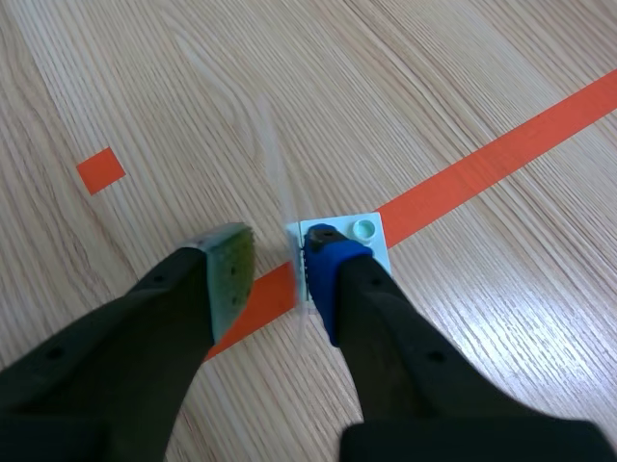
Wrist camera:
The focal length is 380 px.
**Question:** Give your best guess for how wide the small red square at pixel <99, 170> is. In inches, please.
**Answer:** Somewhere near 0.8 in.

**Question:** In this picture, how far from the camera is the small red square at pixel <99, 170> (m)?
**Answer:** It's 0.200 m away.

